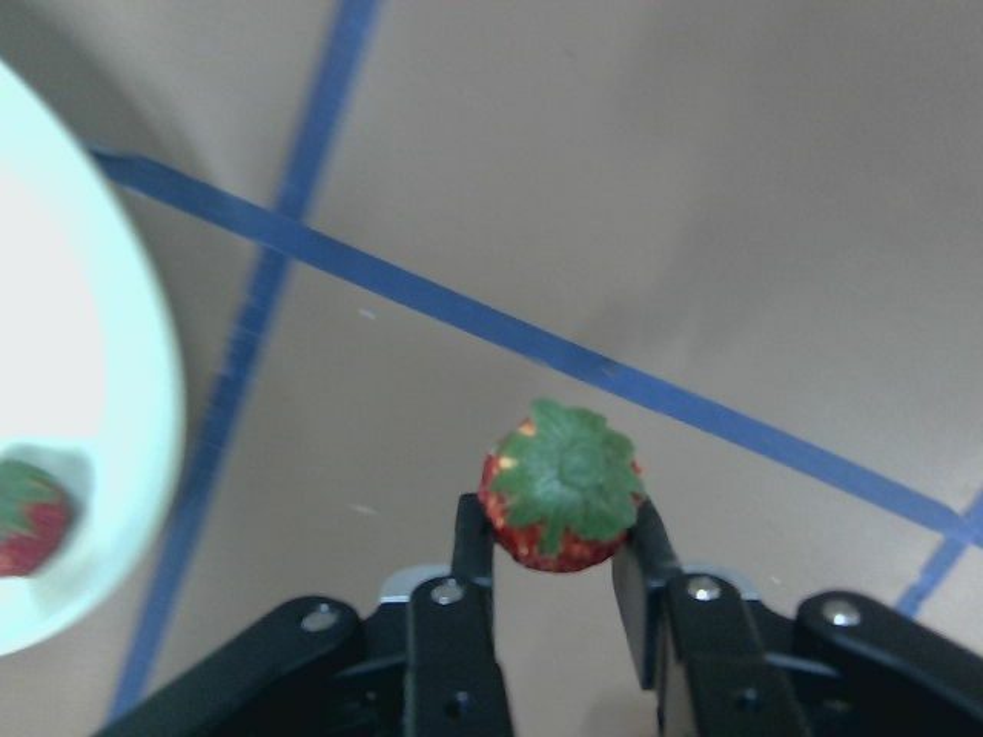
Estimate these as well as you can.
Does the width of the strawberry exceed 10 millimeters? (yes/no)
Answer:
yes
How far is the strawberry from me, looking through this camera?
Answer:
I'd say 129 millimeters.
